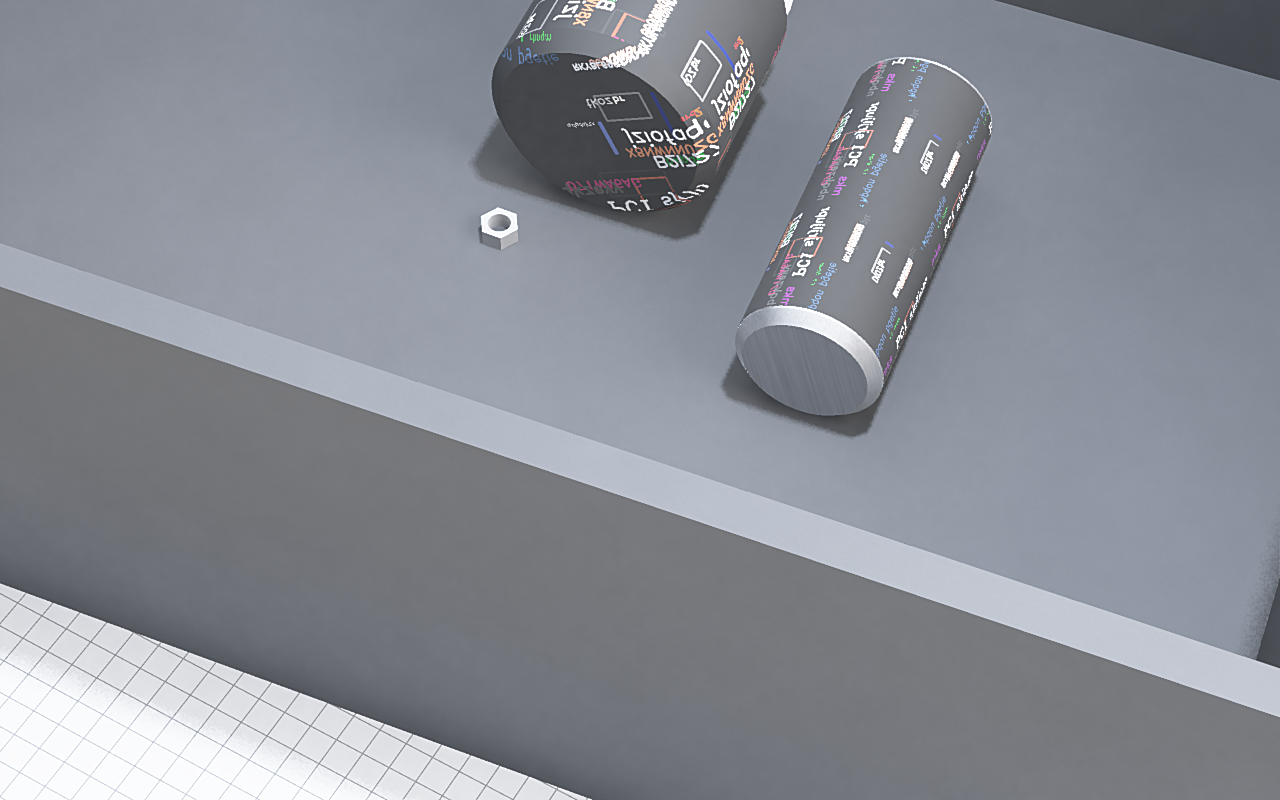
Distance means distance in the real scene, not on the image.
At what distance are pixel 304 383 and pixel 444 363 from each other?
21.7cm

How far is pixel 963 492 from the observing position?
2.806 feet

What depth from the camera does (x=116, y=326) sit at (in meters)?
0.68

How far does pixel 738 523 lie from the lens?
64.4 cm

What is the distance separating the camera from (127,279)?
2.974 feet

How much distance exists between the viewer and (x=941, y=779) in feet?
2.28

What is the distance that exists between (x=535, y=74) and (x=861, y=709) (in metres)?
0.30

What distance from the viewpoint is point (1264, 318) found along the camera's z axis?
0.90 meters

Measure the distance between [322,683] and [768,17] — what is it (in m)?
0.29

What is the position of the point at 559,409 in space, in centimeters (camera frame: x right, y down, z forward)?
(-2.8, 0.3, 87.4)

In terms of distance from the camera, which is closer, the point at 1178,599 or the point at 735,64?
the point at 1178,599

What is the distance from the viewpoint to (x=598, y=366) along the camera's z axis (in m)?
0.89

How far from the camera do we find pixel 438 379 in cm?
88.1

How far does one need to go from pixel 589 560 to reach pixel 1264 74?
42.6cm

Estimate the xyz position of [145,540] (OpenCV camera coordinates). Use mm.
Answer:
(-151, 43, 768)

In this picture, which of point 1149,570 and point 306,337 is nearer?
point 1149,570

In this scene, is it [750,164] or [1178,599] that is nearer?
[1178,599]

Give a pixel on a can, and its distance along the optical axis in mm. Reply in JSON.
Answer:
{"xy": [865, 238], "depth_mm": 854}
